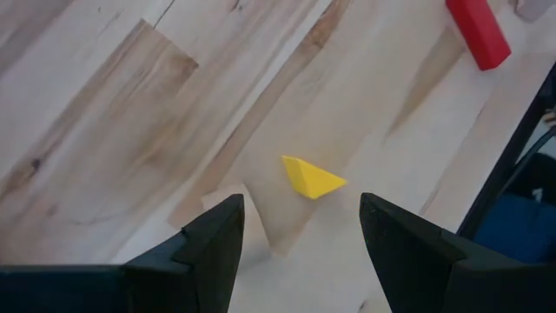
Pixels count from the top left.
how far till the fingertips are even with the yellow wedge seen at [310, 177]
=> 72 millimeters
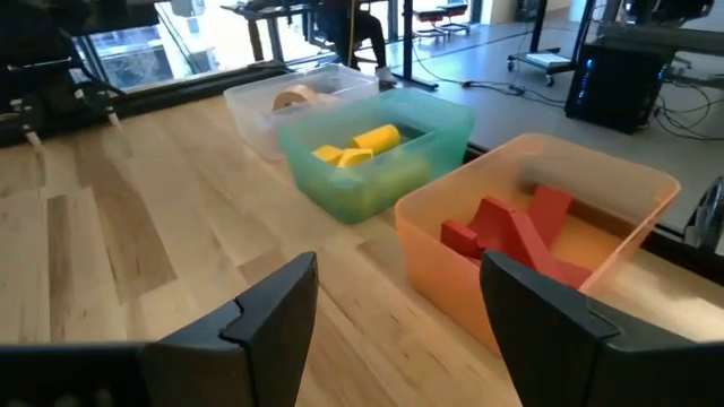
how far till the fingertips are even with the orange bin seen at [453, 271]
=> 102 millimeters
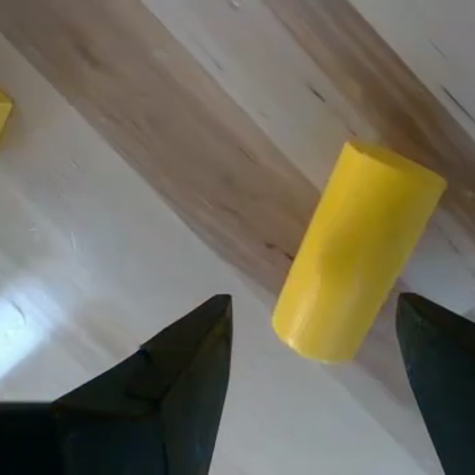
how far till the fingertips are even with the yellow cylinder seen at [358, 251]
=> 9 millimeters
